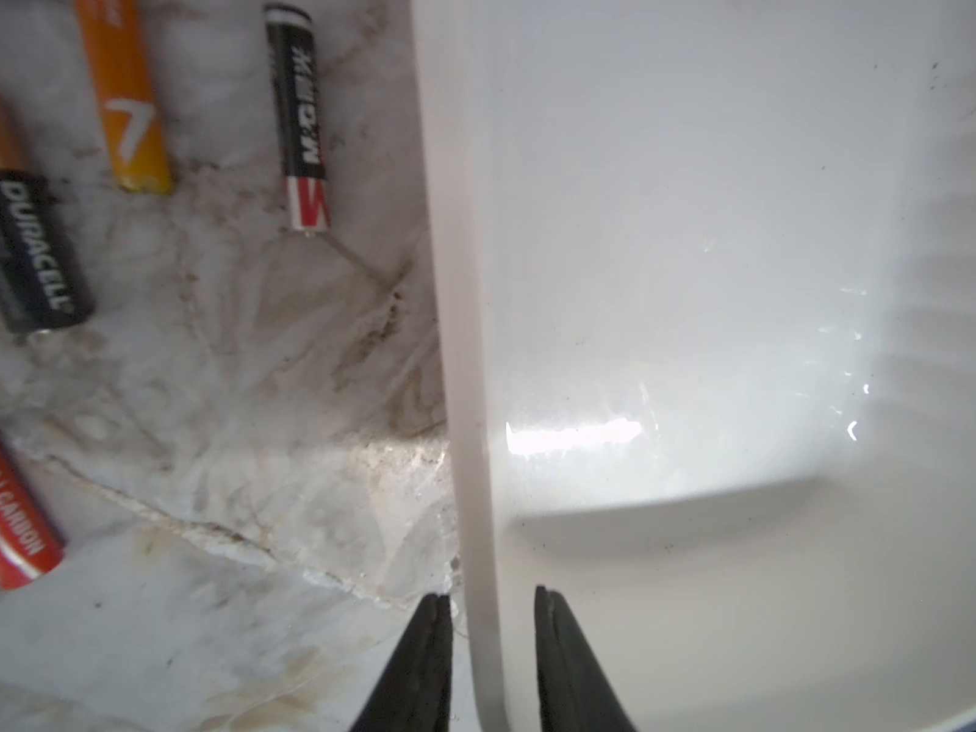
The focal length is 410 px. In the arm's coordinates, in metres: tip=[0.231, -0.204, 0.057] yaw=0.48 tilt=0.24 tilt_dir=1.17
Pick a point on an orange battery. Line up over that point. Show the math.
Orange battery: at (110, 26)
Going straight down, the gripper lands at: (471, 497)
Error right in the image ~ -0.072 m
Error up in the image ~ 0.115 m
Image right, in the arm's axes = (cos(yaw), sin(yaw)) = (cos(0.48), sin(0.48)) = (0.887, 0.462)
Image up, in the arm's axes = (-sin(yaw), cos(yaw)) = (-0.462, 0.887)
Move = error right * image right + error up * image up = -0.072 * (0.887, 0.462) + 0.115 * (-0.462, 0.887) = (-0.117, 0.069) m
New position = tip + move = (0.231, -0.204) + (-0.117, 0.069) = (0.114, -0.135) m
Length of the move = sqrt((-0.117)**2 + 0.069**2) = 0.136 m
Lined up before moving (within 0.02 m)? 0.136 >= 0.02, so no
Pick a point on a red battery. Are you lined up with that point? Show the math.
Red battery: at (24, 535)
Going straight down, the gripper lands at: (471, 497)
Error right in the image ~ -0.123 m
Error up in the image ~ 0.006 m (measured in the arm's xy plane; from this camera angle, the point appears below the landing spot)
Image right, in the arm's axes = (cos(yaw), sin(yaw)) = (cos(0.48), sin(0.48)) = (0.887, 0.462)
Image up, in the arm's axes = (-sin(yaw), cos(yaw)) = (-0.462, 0.887)
Move = error right * image right + error up * image up = -0.123 * (0.887, 0.462) + 0.006 * (-0.462, 0.887) = (-0.112, -0.052) m
New position = tip + move = (0.231, -0.204) + (-0.112, -0.052) = (0.119, -0.256) m
Length of the move = sqrt((-0.112)**2 + (-0.052)**2) = 0.123 m
Lined up (within 0.02 m)? 0.123 >= 0.02, so no
